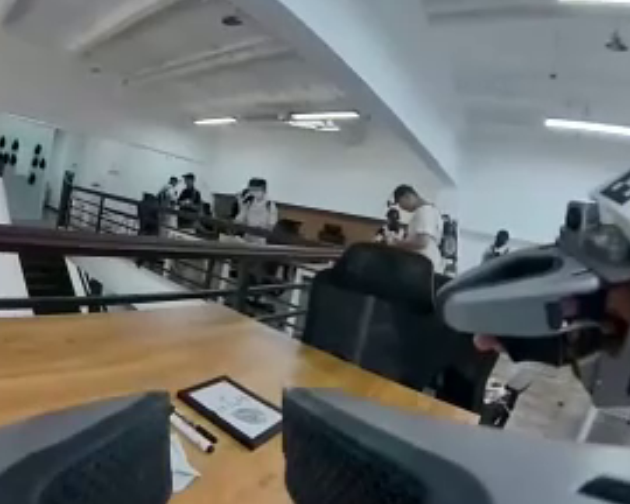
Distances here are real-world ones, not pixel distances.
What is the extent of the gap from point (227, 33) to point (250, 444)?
509.9 cm

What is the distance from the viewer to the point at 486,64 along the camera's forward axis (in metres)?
4.073

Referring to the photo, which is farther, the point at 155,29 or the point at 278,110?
the point at 278,110

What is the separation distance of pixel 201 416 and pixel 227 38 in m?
5.150

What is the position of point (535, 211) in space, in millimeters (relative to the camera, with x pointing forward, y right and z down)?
(5259, 3432, -580)

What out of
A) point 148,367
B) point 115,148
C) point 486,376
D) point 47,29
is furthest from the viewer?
point 115,148

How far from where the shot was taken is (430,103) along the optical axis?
3.860m

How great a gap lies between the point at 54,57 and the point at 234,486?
715.5 centimetres

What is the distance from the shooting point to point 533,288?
21.5 cm

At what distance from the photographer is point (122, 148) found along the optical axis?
5.843 meters

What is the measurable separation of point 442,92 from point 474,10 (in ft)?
4.190

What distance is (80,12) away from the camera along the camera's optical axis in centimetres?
367.1

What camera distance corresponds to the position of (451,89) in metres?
4.742

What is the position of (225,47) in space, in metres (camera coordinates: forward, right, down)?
(4.613, -1.224, -3.052)

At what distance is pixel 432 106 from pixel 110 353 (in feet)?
13.778

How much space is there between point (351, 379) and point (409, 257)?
1.378 ft

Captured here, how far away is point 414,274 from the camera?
3.678 ft

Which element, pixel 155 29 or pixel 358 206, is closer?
pixel 155 29

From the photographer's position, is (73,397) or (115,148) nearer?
(73,397)

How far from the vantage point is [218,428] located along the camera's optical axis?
0.612m

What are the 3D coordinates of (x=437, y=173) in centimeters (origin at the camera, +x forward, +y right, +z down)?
(502.1, 177.2, -109.0)

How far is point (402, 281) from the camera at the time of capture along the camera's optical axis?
113.2 centimetres

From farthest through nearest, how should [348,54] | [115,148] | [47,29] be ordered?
[115,148], [47,29], [348,54]
